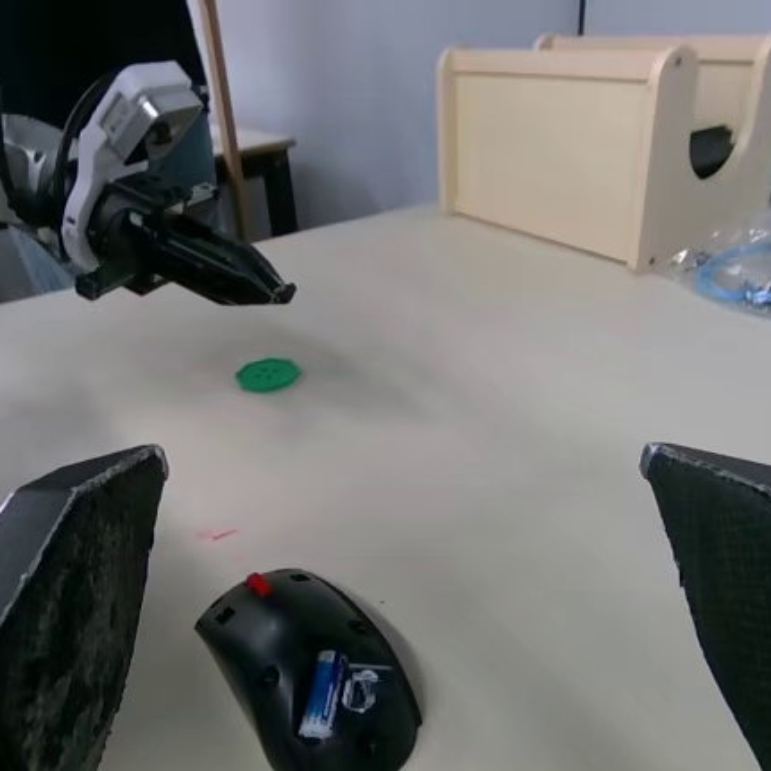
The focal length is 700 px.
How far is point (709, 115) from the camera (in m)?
0.610
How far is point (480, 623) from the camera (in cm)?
29.8
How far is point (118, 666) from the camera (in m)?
0.083
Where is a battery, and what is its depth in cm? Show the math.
Pixel: (324, 694)
Edge pixels: (313, 740), (335, 651)
Size in pixels = √((335 − 313)² + (740 − 651)²) = 92 px
True size ≈ 3.1 cm
Distance = focal length × true size / size in pixels = 700 × 3.1 / 92 = 23.6 cm
